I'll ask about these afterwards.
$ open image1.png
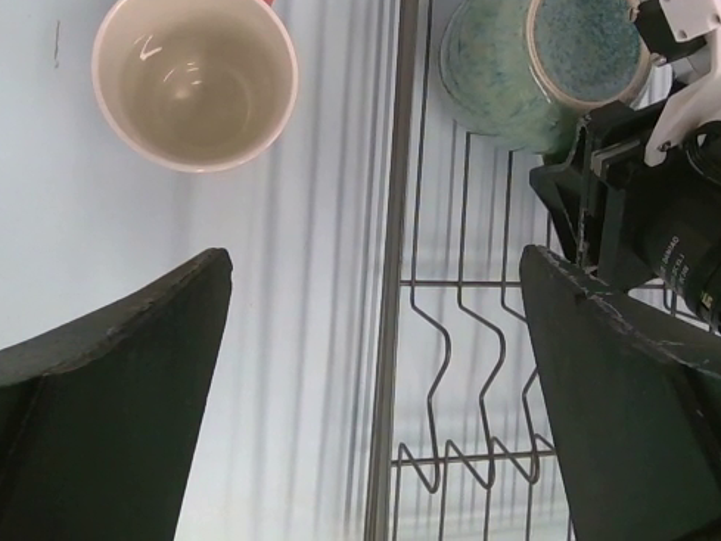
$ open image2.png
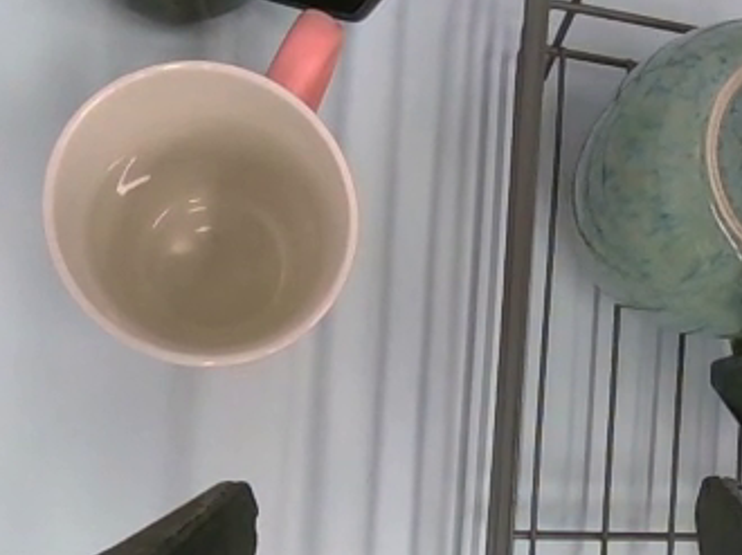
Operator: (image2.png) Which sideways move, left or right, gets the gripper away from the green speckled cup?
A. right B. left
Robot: B.
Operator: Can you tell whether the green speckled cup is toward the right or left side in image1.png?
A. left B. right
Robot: B.
